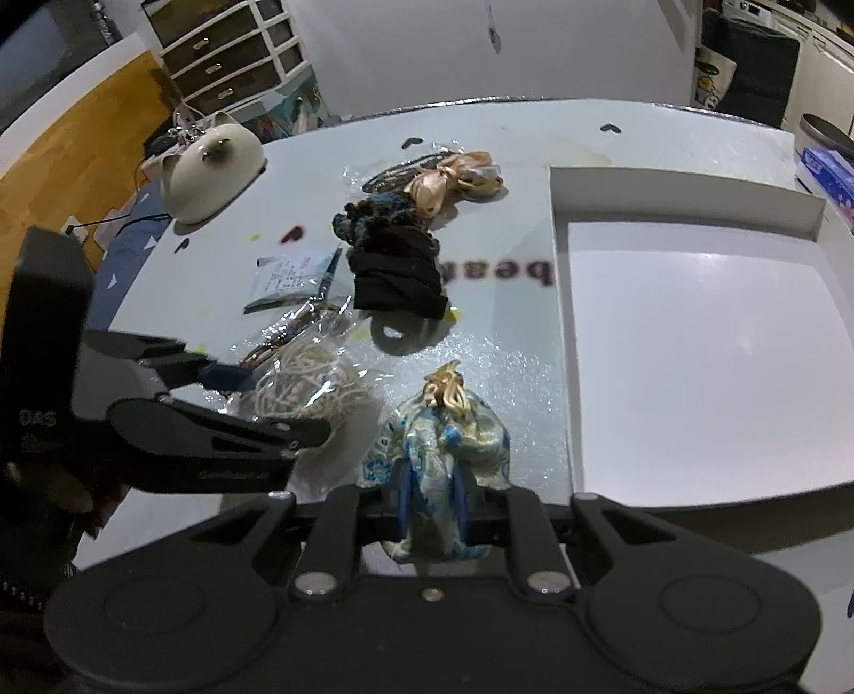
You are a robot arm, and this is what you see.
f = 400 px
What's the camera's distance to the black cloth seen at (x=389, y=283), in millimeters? 281mm
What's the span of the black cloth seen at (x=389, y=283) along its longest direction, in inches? 2.6in
